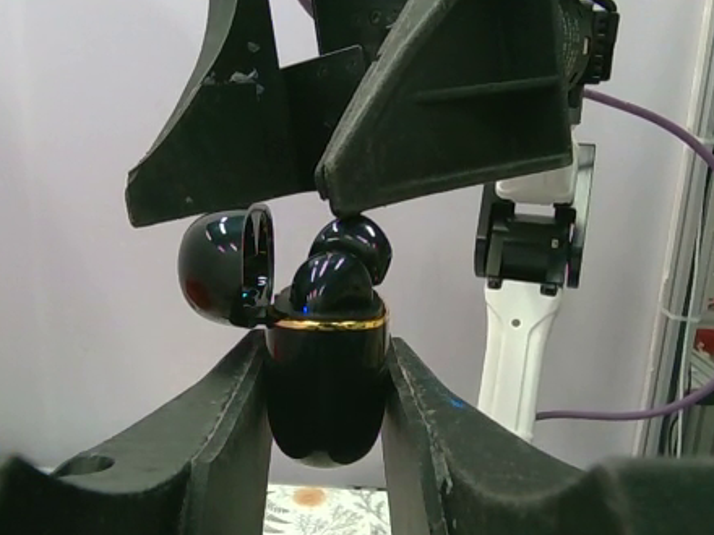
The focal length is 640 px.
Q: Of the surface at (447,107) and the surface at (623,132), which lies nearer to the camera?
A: The nearer one is the surface at (447,107).
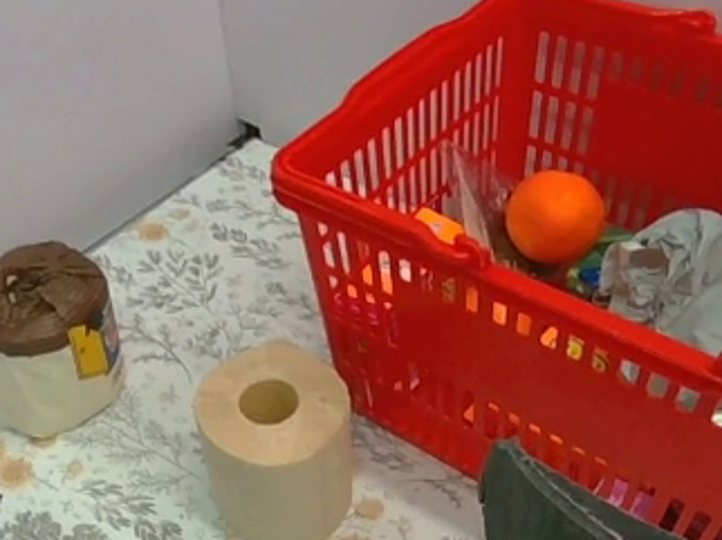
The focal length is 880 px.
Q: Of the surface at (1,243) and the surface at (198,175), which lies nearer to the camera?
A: The nearer one is the surface at (1,243).
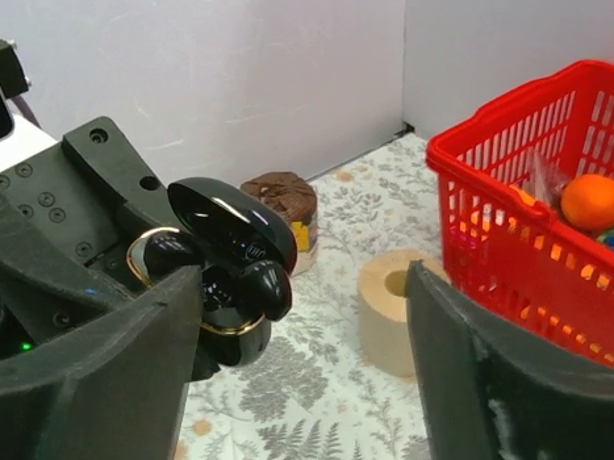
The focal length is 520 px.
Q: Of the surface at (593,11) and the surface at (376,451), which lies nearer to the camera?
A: The nearer one is the surface at (376,451).
